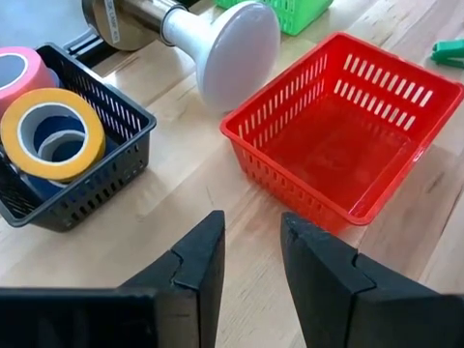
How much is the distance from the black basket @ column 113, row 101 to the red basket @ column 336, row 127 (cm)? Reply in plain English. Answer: The Euclidean distance from the black basket @ column 113, row 101 to the red basket @ column 336, row 127 measures 19.7cm.
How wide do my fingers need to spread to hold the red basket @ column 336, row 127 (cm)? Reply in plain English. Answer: The red basket @ column 336, row 127 is approximately 11.7cm in width.
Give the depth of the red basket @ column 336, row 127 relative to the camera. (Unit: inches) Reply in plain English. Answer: The z-distance from the camera to the red basket @ column 336, row 127 is 11.4in.
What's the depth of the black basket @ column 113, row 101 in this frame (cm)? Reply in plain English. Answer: The depth of the black basket @ column 113, row 101 is 25.2cm.
